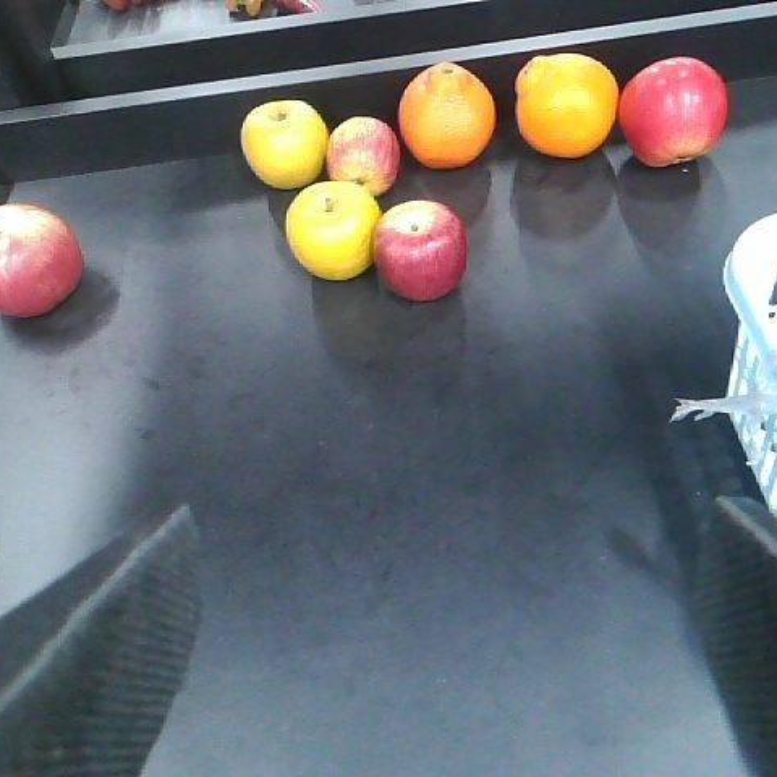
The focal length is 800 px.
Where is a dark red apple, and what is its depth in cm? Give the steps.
Position in the image: (674, 106)
Opposite edges: (653, 63), (696, 156)
Size in the image = sqrt((696 - 653)^2 + (156 - 63)^2) = 102 px
Physical size ≈ 8.6 cm
Distance from the camera = focal length * physical size / size in the image = 800 * 8.6 / 102 = 67.5 cm
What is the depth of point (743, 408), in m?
0.404
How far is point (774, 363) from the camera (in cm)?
41.1
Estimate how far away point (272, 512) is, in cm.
54.1
